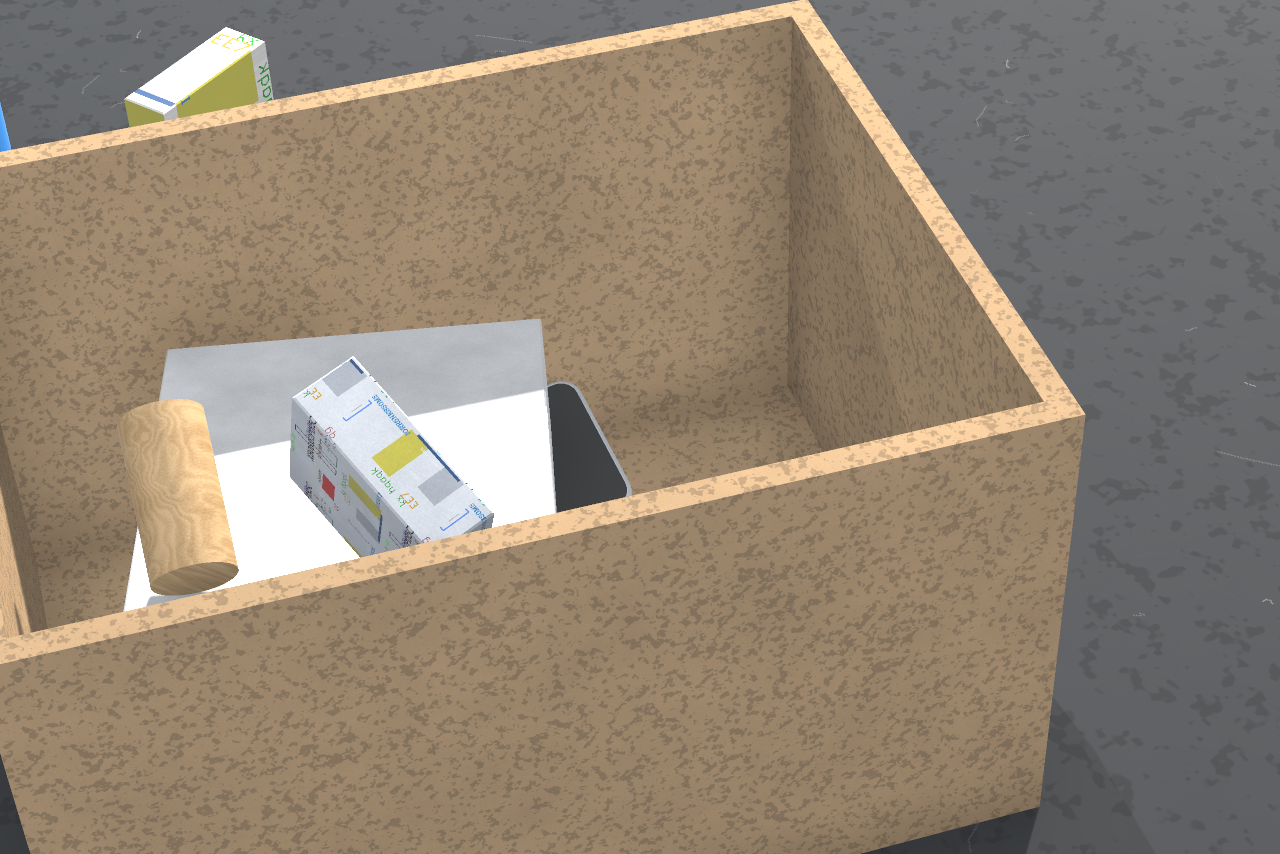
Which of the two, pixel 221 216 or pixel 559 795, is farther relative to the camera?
pixel 221 216

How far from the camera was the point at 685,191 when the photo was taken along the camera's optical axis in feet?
3.805

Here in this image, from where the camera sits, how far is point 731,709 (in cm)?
95.5

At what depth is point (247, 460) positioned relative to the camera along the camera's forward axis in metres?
1.030

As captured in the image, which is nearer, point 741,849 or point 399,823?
point 399,823

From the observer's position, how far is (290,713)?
0.886 m

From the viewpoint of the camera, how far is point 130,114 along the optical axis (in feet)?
4.441

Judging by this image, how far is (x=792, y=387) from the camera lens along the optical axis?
1249 millimetres

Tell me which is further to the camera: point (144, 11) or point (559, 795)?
point (144, 11)

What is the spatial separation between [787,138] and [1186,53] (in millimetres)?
419

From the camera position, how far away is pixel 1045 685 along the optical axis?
39.46 inches

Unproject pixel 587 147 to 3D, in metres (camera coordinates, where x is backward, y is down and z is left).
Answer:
(-1.127, -0.126, 0.024)

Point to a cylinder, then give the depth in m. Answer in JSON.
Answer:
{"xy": [177, 497], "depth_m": 0.936}

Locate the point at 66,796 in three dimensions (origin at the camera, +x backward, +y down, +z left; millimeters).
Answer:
(-879, 130, 202)

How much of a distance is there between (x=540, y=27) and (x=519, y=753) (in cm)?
69.0

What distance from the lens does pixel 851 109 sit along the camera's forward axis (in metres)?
1.060

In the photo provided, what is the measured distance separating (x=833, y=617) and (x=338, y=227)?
316 mm

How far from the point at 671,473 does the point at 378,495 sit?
1.117 ft
